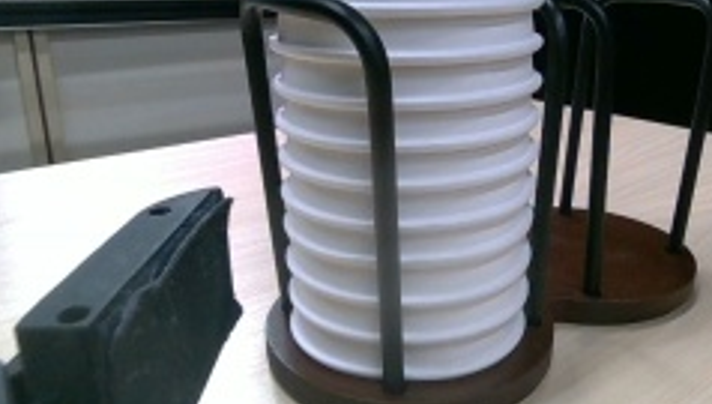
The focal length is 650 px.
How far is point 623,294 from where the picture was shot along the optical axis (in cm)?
26.0

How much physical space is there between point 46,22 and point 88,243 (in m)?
1.102

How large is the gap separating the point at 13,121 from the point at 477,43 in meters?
1.457

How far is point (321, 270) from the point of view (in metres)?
0.211

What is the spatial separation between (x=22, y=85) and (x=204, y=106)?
391 mm

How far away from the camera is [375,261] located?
0.646 feet

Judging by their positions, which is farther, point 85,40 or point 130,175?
point 85,40

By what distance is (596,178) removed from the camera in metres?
0.245

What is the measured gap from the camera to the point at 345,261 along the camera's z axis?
0.658ft

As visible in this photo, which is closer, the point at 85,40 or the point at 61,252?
the point at 61,252

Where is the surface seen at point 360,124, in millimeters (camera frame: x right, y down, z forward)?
(2, -22, 184)

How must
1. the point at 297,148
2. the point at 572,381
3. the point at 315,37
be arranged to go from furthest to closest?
the point at 572,381 > the point at 297,148 > the point at 315,37

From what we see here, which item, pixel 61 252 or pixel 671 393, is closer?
pixel 671 393

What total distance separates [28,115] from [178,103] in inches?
12.42

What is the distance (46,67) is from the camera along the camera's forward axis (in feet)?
4.662

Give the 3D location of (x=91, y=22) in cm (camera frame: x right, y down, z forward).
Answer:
(-52.1, -35.8, 132.6)

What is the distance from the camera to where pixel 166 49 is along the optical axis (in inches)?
60.47

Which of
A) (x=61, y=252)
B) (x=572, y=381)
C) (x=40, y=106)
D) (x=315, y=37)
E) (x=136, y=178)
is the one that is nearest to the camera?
(x=315, y=37)

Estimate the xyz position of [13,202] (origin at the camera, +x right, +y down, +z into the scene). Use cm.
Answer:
(-20.9, 0.0, 41.7)

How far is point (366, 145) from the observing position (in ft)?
0.601

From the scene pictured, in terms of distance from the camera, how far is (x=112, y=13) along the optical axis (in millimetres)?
1330

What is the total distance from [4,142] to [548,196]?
1.444 m

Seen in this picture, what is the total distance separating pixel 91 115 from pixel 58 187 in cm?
114.4
